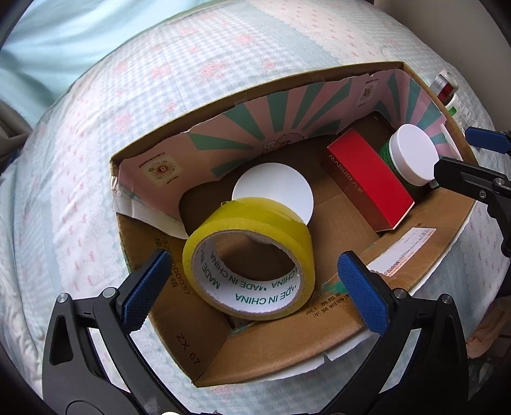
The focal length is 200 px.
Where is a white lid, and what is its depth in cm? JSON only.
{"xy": [410, 153], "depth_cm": 15.1}
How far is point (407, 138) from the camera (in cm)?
15.5
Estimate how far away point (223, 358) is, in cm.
10.1
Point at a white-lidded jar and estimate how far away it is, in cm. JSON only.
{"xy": [274, 191], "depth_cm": 16.2}
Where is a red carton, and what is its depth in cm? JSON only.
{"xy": [367, 182], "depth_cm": 16.3}
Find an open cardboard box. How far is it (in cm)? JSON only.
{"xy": [287, 351], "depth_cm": 8.7}
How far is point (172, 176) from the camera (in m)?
0.169
